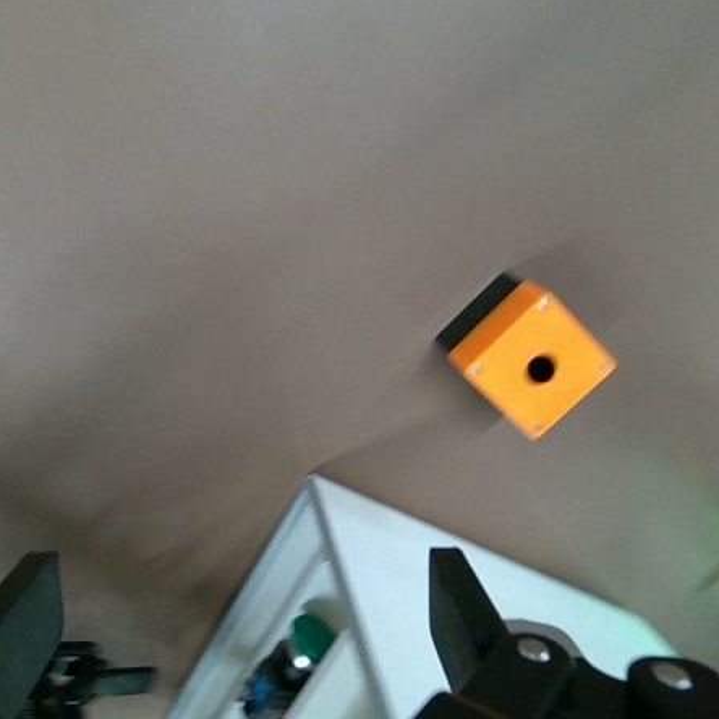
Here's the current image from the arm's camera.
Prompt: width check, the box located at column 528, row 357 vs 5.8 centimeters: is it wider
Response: Yes.

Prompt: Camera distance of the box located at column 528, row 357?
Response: Roughly 16 inches.

